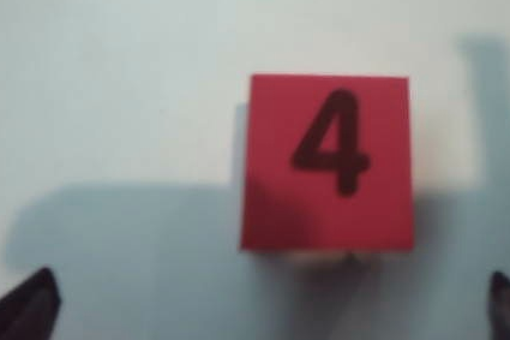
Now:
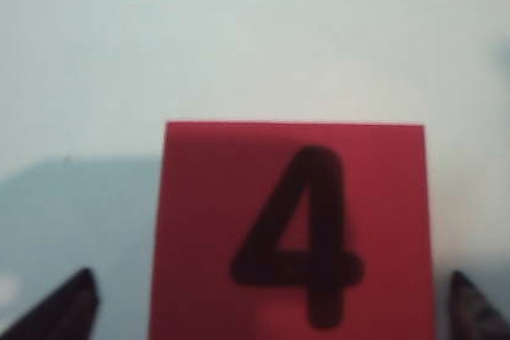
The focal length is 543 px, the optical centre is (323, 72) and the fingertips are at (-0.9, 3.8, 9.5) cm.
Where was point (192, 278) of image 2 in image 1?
[268, 165]
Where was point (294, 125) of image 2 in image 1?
[329, 76]
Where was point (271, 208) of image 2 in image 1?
[315, 125]
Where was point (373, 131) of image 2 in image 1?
[377, 81]
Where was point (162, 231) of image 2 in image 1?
[250, 138]
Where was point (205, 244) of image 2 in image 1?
[276, 146]
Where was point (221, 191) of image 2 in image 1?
[285, 115]
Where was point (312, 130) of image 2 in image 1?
[340, 79]
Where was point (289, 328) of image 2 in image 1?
[325, 197]
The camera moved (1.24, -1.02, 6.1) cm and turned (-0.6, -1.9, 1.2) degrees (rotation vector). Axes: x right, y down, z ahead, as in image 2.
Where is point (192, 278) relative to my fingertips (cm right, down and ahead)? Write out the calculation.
In image 1: (268, 165)
Lens distortion: small
With the camera's turn undone = (268, 165) rotated by (0.6, 1.9, -1.2) degrees = (288, 160)
Shift in y = 160 − 278 = -118 px
Pixels from centre = 160 − 72 = 88 px
Depth = (focal length × move down − pixels from centre × move ahead) ÷ shift = (543 × (-1.02) − 88 × 6.1) ÷ (-118) = (-553.86 − 536.8) ÷ (-118) = -1090.66 ÷ (-118) = 9.2 cm
Right of the camera = (x − centre x) × depth ÷ focal length = (192 − 323) × 9.2 ÷ 543 = -2.2 cm
Down from the camera = (y − centre y) × depth ÷ focal length = (278 − 72) × 9.2 ÷ 543 = 3.5 cm
From the fingertips = (right, down, depth) − fingertips = (-2.2, 3.5, 9.2) − (-0.9, 3.8, 9.5) = (-1.3, -0.3, -0.3) cm
Would closing now pinch that exact spot? yes
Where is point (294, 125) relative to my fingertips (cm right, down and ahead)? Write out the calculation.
In image 1: (329, 76)
Lens distortion: small
With the camera's turn undone = (329, 76) rotated by (0.6, 1.9, -1.2) degrees = (347, 70)
Shift in y = 70 − 125 = -55 px
Pixels from centre = 70 − 72 = -2 px
Depth = (focal length × move down − pixels from centre × move ahead) ÷ shift = (543 × (-1.02) − (-2) × 6.1) ÷ (-55) = (-553.86 − (-12.2)) ÷ (-55) = -541.66 ÷ (-55) = 9.8 cm
Right of the camera = (x − centre x) × depth ÷ focal length = (294 − 323) × 9.8 ÷ 543 = -0.5 cm
Down from the camera = (y − centre y) × depth ÷ focal length = (125 − 72) × 9.8 ÷ 543 = 1.0 cm
From the fingertips = (right, down, depth) − fingertips = (-0.5, 1.0, 9.8) − (-0.9, 3.8, 9.5) = (0.4, -2.8, 0.3) cm
Would closing now pinch that exact spot? no
